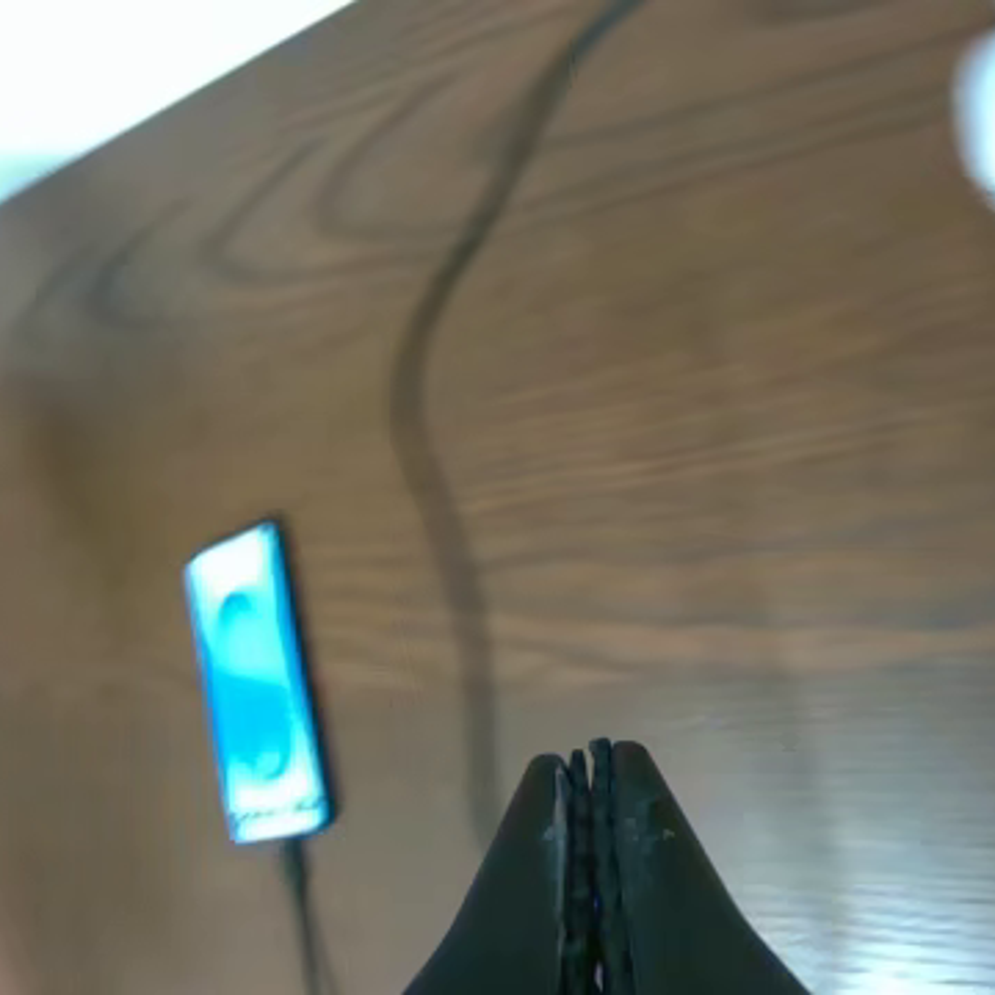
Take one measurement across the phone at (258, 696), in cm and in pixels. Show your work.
True size ≈ 15.6 cm
Edge pixels: (231, 538), (283, 835)
Apparent size = √((283 − 231)² + (835 − 538)²) = 302 px
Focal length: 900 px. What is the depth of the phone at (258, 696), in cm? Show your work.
Distance from the camera = focal length × true size / apparent size = 900 × 15.6 / 302 = 46.5 cm
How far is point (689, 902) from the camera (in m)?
0.063
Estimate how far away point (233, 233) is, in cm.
49.9
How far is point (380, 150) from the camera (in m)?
0.443
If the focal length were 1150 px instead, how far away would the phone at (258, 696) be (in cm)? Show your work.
Distance from the camera = focal length × true size / apparent size = 1150 × 15.6 / 302 = 59.4 cm
